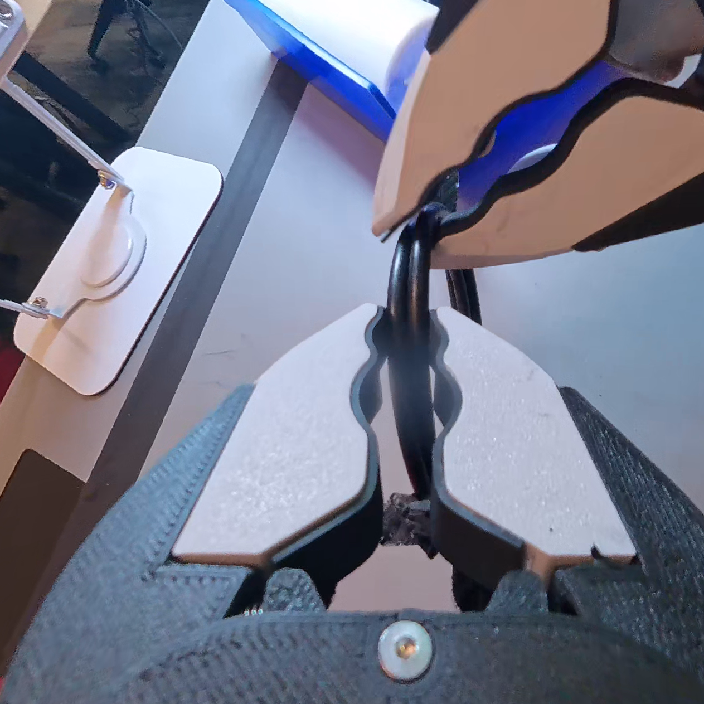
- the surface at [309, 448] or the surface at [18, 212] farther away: the surface at [18, 212]
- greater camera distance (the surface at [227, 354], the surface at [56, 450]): the surface at [56, 450]
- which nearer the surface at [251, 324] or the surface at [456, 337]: the surface at [456, 337]
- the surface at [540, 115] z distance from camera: 27 cm
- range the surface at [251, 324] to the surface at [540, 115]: 25 cm
